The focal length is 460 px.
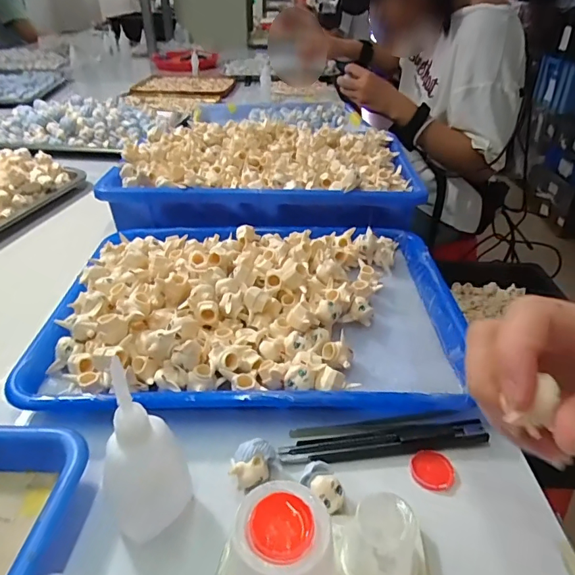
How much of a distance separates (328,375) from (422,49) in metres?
0.96

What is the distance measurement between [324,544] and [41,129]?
82.2cm

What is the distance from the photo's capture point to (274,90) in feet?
3.77

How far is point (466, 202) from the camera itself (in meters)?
1.02

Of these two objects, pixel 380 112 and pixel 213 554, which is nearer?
pixel 213 554

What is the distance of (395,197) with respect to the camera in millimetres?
492

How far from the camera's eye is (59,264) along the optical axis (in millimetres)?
535

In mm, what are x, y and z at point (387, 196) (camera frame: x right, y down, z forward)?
(108, -98, 493)

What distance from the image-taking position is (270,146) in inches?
23.81

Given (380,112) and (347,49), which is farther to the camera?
(347,49)

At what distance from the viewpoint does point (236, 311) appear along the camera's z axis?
0.36m

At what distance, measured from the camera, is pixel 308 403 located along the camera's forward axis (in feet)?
0.96

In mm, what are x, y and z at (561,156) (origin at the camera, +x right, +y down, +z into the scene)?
(1218, -581, 2030)

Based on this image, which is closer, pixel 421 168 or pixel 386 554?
pixel 386 554

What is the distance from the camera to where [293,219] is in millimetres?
517

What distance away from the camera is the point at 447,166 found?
0.94 meters

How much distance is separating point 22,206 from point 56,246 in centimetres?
8.2

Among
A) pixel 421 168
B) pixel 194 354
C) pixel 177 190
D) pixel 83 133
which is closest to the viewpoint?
pixel 194 354

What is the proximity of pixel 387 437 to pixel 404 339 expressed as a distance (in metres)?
0.11

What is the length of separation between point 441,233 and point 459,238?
0.05 m

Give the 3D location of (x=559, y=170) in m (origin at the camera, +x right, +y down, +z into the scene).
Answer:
(1.237, -0.531, 2.077)

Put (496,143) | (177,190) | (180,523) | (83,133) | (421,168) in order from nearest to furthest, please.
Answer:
(180,523) < (177,190) < (83,133) < (496,143) < (421,168)

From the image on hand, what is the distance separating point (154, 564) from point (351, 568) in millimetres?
102
